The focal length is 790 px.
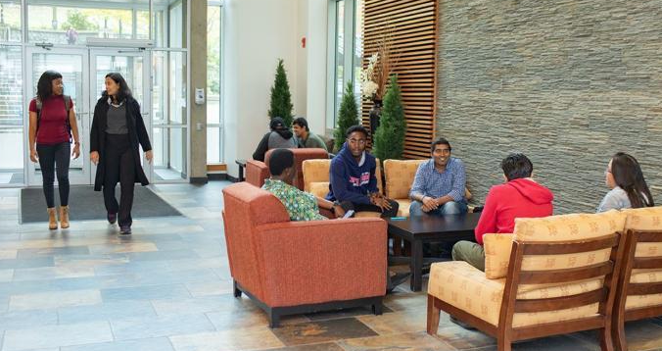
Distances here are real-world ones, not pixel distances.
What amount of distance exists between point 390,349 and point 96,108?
5.10m

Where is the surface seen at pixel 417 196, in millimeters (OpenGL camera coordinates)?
(831, -202, -7579)

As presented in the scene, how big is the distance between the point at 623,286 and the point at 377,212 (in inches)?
112

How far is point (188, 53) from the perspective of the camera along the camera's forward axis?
564 inches

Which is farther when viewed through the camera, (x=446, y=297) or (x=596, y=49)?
(x=596, y=49)

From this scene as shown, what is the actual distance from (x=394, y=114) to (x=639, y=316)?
5221mm

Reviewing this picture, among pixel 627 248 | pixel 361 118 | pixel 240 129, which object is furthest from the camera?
pixel 240 129

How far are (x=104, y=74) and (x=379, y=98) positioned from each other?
5705 mm

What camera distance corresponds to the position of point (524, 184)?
538 cm

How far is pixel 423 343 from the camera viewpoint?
202 inches

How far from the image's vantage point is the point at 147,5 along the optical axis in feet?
46.7

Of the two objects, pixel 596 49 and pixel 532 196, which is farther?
pixel 596 49

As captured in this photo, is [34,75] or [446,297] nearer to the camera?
[446,297]

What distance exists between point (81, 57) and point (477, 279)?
34.4ft

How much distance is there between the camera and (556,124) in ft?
23.4

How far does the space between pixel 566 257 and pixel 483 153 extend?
3833 millimetres

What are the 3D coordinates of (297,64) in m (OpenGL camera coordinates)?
(-0.62, 2.05, -14.65)

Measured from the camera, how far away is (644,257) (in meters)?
5.05

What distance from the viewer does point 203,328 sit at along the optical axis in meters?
5.42

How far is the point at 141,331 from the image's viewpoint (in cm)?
532

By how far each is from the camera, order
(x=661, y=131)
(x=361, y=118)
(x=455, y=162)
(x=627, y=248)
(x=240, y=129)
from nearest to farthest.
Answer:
(x=627, y=248) → (x=661, y=131) → (x=455, y=162) → (x=361, y=118) → (x=240, y=129)

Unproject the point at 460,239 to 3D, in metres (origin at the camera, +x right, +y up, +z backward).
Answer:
(1.08, -0.53, -6.57)

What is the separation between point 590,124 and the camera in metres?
6.71
